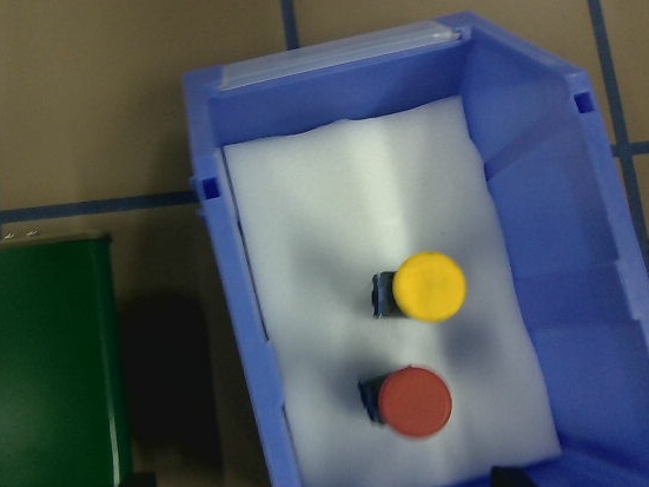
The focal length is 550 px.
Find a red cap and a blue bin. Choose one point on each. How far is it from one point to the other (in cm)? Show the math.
Red cap: at (414, 395), depth ≈ 32.9 cm
Blue bin: at (531, 109), depth ≈ 34.3 cm
Gap in the image plane ≈ 19.3 cm
Depth gap = 34.3 - 32.9 = 1.4 cm
Total distance = √(gap in the image plane² + depth gap²) = √(19.3² + 1.4²) = 19.4 cm
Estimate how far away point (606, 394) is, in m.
0.336
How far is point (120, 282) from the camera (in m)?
0.415
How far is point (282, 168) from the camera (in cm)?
39.5
